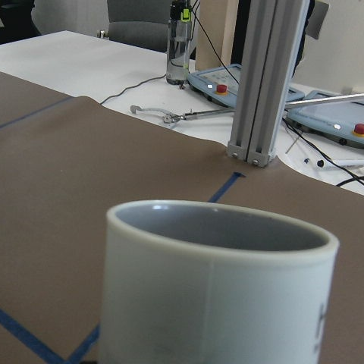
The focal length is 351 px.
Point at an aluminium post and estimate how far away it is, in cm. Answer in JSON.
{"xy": [262, 76], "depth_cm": 45.5}
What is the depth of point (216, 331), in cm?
10.9
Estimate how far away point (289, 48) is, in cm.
42.0
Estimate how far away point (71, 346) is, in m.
0.297
